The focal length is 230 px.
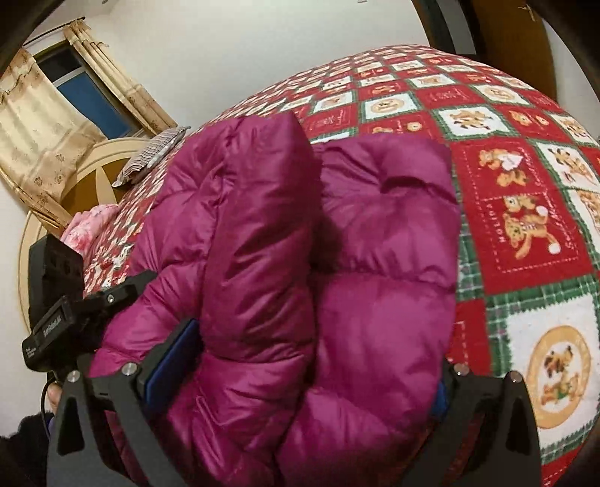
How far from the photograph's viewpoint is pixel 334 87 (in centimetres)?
40.0

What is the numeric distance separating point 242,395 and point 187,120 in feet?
8.110

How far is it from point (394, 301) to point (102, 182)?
5.664 ft

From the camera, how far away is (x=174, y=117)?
1.680 m

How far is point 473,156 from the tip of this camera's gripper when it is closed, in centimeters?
18.5

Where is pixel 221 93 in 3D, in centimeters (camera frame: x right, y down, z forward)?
(-65.4, -148.2, 163.4)

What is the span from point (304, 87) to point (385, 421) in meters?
0.716

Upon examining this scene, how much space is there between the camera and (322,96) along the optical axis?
38.2 cm

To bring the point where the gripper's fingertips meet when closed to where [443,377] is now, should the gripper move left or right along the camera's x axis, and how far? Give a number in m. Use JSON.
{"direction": "right", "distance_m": 0.058}

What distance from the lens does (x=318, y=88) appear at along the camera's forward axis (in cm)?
44.4

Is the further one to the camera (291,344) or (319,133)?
(319,133)

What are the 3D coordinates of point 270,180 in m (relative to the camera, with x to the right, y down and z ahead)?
(-0.008, -0.028, 0.081)

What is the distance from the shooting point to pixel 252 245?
80mm

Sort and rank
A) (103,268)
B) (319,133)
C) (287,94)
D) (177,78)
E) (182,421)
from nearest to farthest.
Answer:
(182,421), (319,133), (103,268), (287,94), (177,78)

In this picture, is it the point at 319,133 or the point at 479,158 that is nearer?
the point at 479,158

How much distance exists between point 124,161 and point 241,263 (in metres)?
1.800

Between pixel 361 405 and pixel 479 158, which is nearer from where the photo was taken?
pixel 361 405

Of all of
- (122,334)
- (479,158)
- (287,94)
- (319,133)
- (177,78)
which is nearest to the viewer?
(122,334)

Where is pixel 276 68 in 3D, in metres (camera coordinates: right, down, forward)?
(-0.144, -1.566, 1.450)

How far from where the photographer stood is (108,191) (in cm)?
112.7

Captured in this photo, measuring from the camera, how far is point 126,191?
1.249 m

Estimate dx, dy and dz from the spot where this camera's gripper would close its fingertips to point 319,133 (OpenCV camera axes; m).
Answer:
(0.032, -0.195, 0.136)

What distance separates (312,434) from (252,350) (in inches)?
1.77

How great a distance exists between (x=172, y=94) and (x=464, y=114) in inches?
94.88

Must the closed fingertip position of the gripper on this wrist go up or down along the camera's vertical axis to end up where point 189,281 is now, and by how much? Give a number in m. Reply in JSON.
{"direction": "up", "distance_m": 0.024}

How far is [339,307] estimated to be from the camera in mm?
93

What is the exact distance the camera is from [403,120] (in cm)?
20.2
